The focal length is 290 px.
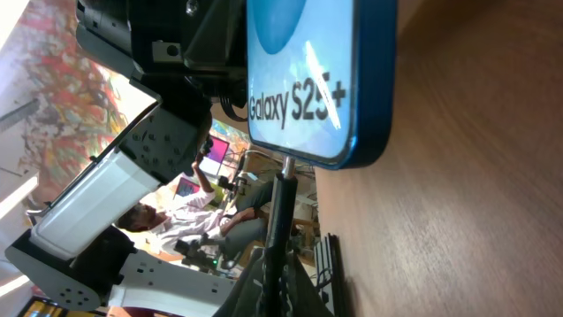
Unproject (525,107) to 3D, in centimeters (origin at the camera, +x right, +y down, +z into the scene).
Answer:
(28.4, -5.9, 33.3)

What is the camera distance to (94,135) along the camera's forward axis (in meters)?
2.71

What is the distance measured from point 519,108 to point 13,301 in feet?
16.63

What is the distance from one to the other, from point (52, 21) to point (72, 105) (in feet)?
2.27

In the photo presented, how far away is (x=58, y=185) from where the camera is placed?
112.61 inches

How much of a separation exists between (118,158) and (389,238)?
1.313 feet

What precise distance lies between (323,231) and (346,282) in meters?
0.17

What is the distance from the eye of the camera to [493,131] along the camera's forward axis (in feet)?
1.18

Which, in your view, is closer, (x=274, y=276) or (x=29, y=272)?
(x=274, y=276)

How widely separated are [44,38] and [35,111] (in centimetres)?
66.5

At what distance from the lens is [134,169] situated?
0.27 meters

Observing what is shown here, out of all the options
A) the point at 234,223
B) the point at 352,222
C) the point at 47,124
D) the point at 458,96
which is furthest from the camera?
the point at 47,124

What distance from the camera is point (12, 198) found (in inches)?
105.97

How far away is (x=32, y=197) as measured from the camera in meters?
2.88

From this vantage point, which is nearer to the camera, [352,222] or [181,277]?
[181,277]

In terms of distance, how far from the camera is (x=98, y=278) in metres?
0.35

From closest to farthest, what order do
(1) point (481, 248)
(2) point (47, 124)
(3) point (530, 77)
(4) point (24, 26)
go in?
1. (1) point (481, 248)
2. (3) point (530, 77)
3. (4) point (24, 26)
4. (2) point (47, 124)

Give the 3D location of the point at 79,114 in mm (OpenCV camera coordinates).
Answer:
(-1862, -403, 2601)

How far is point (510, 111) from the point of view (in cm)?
34.9

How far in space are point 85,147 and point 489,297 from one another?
3.25 metres

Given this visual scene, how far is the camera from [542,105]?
31.6 cm

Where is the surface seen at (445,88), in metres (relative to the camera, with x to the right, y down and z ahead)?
(0.271, -0.115, 0.472)

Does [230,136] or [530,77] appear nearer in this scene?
[530,77]
